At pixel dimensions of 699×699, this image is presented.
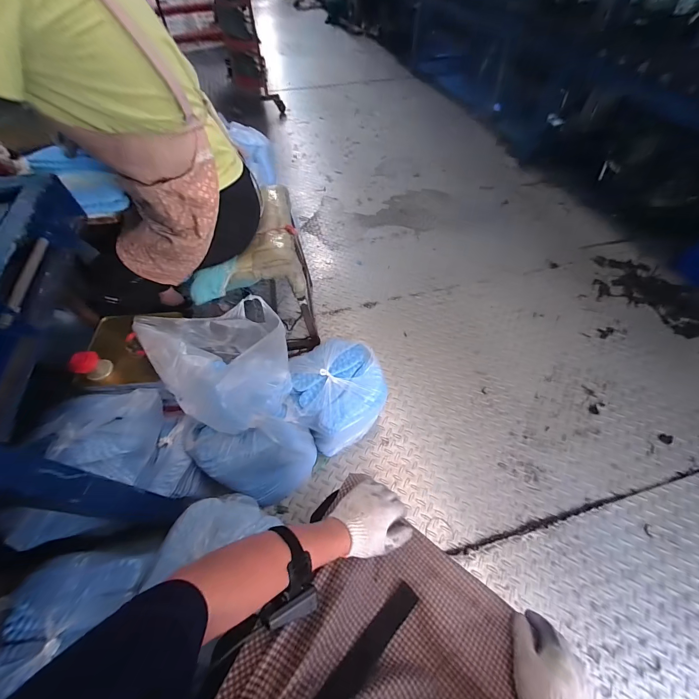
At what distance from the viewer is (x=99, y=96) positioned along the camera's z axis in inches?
20.50

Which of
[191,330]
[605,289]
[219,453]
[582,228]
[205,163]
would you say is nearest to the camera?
[205,163]

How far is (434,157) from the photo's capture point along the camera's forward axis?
7.253 feet

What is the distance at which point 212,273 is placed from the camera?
0.812 metres

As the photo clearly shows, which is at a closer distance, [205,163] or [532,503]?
[205,163]

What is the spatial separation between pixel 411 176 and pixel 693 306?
5.421ft

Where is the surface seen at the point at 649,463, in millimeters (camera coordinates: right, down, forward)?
(1014, 385, 1047)

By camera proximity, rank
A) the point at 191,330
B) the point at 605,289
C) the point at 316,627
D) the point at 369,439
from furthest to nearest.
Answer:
1. the point at 605,289
2. the point at 369,439
3. the point at 191,330
4. the point at 316,627

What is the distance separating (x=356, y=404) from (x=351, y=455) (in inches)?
9.35

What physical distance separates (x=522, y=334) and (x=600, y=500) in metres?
0.657

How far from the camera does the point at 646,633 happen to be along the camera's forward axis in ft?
2.646

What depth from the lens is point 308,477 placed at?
3.269 ft

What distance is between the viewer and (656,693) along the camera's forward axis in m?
0.747

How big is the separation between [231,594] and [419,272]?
56.87 inches

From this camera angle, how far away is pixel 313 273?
1530 mm

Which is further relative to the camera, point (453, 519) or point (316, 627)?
point (453, 519)

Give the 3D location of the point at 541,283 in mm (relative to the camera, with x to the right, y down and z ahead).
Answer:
(925, -317, 1494)

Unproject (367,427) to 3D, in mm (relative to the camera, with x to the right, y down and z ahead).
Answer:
(62, 266, 1053)

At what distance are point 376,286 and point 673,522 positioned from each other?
130.6 centimetres

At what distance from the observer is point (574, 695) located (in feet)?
1.262

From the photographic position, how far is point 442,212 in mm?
1821

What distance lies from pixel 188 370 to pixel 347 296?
0.827 metres

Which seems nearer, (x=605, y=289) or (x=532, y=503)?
(x=532, y=503)
